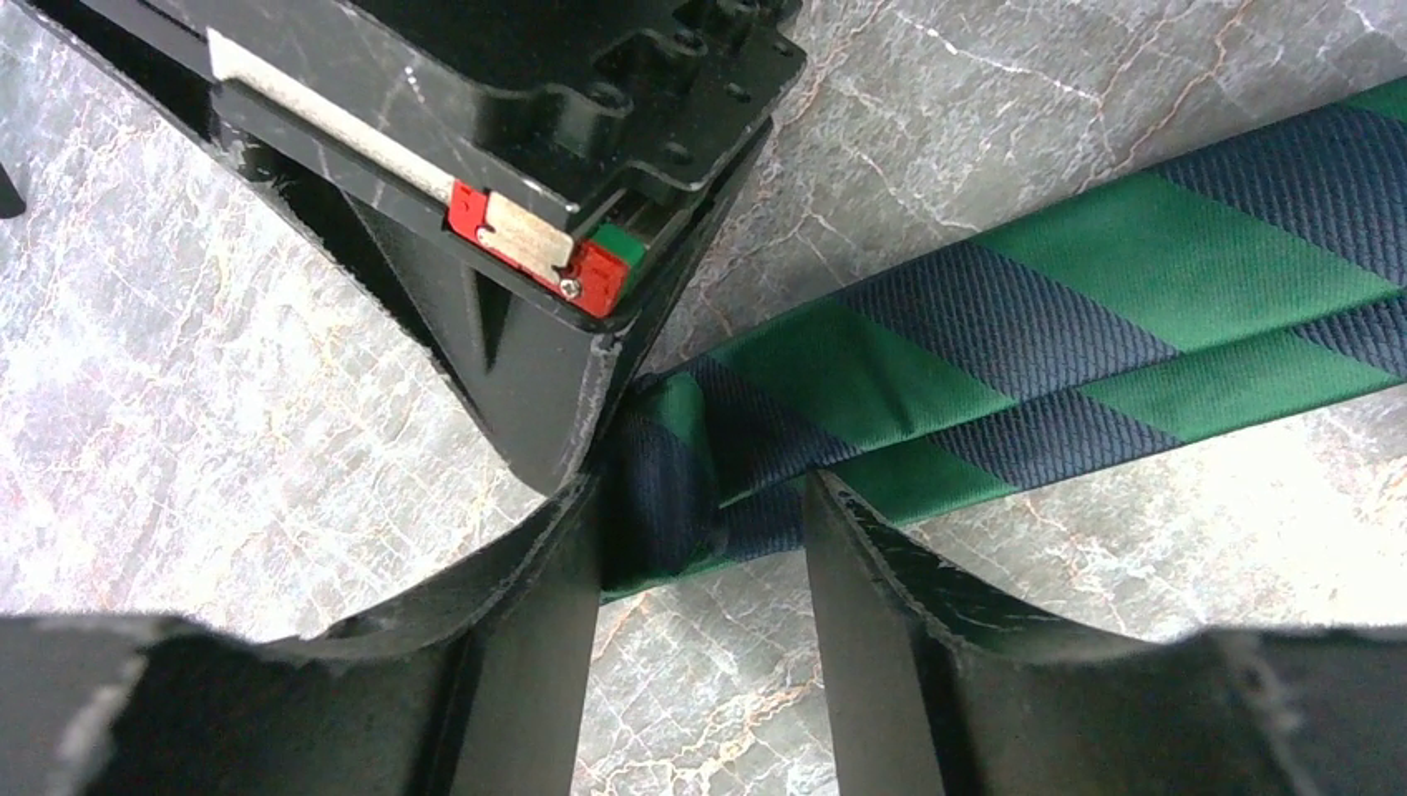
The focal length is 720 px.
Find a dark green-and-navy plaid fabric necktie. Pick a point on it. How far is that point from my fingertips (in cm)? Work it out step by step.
Where the fingertips would meet: at (705, 490), depth ~ 14.9 cm
Dark green-and-navy plaid fabric necktie: at (1180, 307), depth ~ 11.8 cm
Ahead = object depth - fingertip depth = 11.8 - 14.9 = -3.1 cm
Right of the fingertips ~ 7.9 cm
Down from the fingertips ~ -3.4 cm
Straight-line distance = sqrt(ahead**2 + right**2 + down**2) = sqrt((-3.1)**2 + 7.9**2 + (-3.4)**2) = 9.1 cm
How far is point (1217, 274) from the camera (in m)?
0.116
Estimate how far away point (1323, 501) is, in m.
0.122
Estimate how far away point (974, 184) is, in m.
0.139
